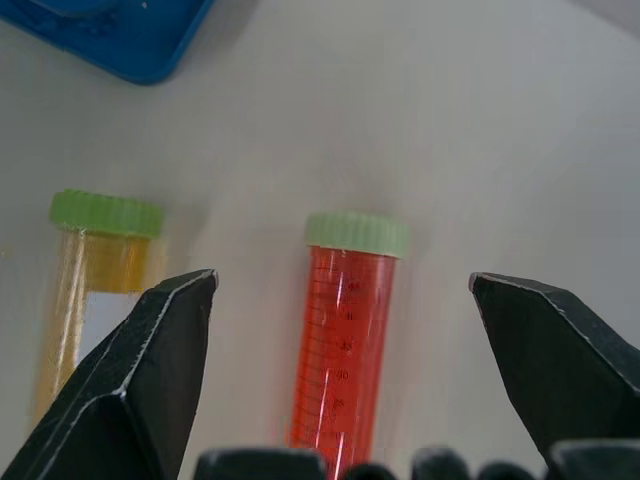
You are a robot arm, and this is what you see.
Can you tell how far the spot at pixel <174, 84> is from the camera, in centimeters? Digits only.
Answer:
16.3
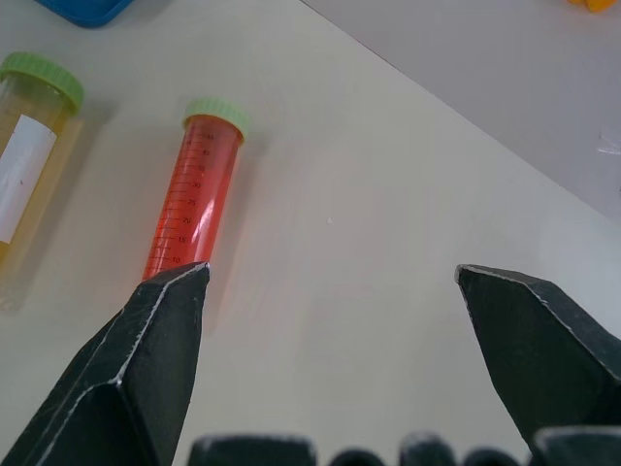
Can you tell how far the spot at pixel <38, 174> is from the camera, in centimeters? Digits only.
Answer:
18.1
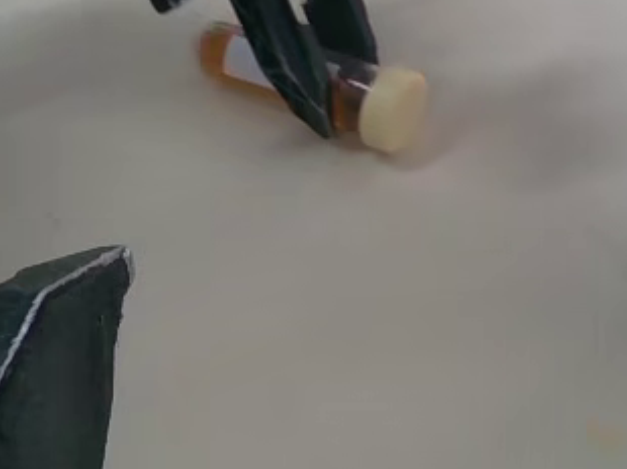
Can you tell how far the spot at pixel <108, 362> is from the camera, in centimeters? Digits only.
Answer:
9.1
